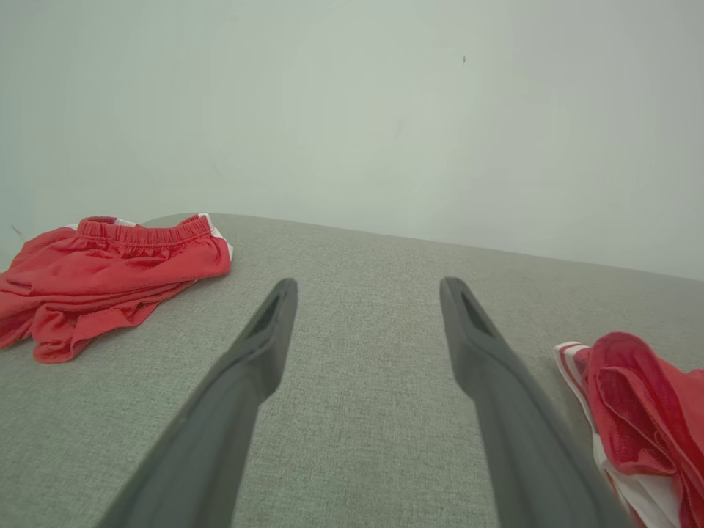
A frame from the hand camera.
Would you say the point at (x=23, y=506) or the point at (x=562, y=38) is farther from the camera?
the point at (x=562, y=38)
Identify the one closer to the camera: the point at (x=644, y=116) or the point at (x=647, y=414).
the point at (x=647, y=414)
How far off is the point at (x=23, y=506) from the point at (x=647, y=414)?
roughly 35.1 cm
Check whether the distance from the camera to the point at (x=538, y=93) exceeds 96 cm. (Y/N)
N
Where along the depth axis is the point at (x=367, y=103), counting from the camera?
roughly 58.4 cm
110 cm: is the point at (x=108, y=104) farther than that from the camera? (Y/N)
N
What's the straight distance from the point at (x=538, y=93) over to the point at (x=367, y=103)?
roughly 27.3 cm
